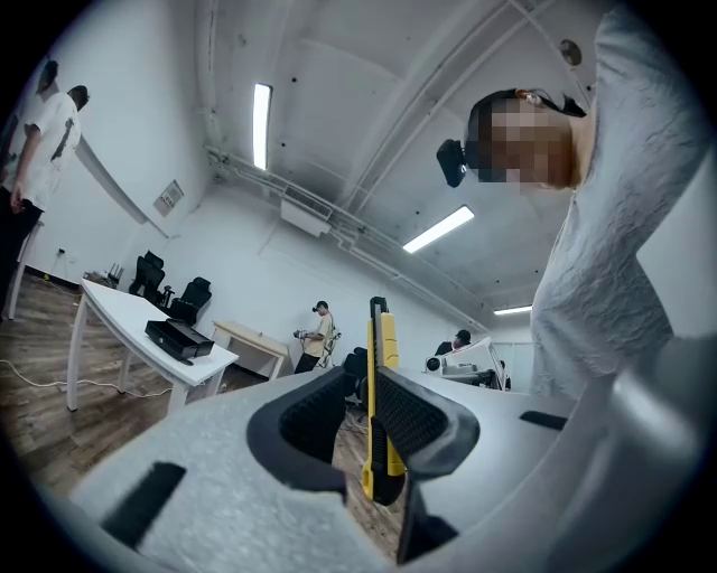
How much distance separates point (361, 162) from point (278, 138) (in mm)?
1414

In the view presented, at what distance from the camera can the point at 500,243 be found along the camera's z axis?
271.4 cm

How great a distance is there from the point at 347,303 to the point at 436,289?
234.7 cm

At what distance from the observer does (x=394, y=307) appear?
3.834 metres

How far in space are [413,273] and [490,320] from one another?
331.8 cm

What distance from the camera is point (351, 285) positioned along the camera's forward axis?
352.5cm

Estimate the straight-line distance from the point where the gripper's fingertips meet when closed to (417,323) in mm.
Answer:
4257

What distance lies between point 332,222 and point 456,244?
2600 millimetres

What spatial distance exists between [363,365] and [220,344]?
8.006 feet

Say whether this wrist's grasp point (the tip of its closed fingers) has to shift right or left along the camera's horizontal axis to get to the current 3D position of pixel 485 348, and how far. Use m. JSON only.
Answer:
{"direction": "right", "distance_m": 0.130}

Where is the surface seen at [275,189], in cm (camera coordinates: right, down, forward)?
(-153.5, -174.2, 272.4)

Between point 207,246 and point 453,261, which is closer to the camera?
point 207,246

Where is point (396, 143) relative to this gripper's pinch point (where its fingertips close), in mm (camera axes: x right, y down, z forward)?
(501, -1927, 1750)

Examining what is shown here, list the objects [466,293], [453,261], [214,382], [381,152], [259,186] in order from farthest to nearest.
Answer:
[466,293] > [453,261] > [259,186] > [381,152] > [214,382]

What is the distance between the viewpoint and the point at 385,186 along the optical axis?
259.8 centimetres

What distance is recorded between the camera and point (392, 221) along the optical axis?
3297 millimetres

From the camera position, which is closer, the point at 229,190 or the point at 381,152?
the point at 381,152

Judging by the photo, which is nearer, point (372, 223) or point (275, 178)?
point (275, 178)

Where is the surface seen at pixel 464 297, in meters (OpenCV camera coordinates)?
(3.132, 0.406, 4.510)

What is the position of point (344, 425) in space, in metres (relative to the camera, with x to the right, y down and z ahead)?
(-0.188, 1.994, 1.949)

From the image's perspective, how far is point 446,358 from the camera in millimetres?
187

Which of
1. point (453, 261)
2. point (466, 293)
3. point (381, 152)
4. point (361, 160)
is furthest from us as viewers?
point (466, 293)

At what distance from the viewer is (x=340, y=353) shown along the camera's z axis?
317.6cm

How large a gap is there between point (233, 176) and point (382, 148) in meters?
2.928

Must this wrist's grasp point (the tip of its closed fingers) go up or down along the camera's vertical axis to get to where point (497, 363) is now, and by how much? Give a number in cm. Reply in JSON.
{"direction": "down", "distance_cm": 3.9}

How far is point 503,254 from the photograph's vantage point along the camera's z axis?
114.58 inches

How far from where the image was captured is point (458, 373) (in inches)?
6.25
